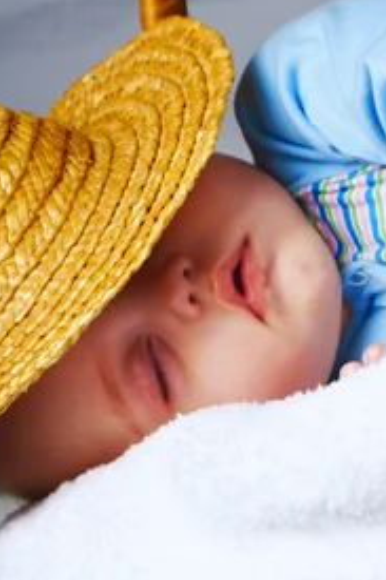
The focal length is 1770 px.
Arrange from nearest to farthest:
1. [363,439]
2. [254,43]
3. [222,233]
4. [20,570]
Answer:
[363,439]
[20,570]
[222,233]
[254,43]

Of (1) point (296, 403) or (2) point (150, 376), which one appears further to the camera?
(2) point (150, 376)

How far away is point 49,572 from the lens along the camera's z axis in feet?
3.13

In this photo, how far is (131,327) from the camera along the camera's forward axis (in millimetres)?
1145

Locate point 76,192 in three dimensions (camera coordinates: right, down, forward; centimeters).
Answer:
(-7, -6, 107)

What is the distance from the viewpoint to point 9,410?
114 cm

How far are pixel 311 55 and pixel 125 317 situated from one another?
0.25 meters

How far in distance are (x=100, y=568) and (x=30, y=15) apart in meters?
1.44

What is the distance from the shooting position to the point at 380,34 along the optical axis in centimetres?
121

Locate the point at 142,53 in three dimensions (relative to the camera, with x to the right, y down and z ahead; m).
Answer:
(-0.04, -0.17, 1.25)

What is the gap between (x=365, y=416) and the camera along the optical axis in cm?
80

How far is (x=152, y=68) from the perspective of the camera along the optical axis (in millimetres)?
1216

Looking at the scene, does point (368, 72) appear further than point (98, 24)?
No

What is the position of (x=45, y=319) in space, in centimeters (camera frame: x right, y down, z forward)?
(-9, 2, 103)

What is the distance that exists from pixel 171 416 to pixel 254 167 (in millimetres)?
209

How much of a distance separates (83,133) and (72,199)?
0.11 meters

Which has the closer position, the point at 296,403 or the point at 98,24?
the point at 296,403

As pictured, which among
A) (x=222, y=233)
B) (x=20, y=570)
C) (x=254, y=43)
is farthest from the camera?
(x=254, y=43)

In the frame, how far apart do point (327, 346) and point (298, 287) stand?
49 mm

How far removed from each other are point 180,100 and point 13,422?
0.76 feet

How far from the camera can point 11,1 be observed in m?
2.26

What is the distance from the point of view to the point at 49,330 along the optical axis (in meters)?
1.02

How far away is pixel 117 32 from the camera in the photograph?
2.27 meters
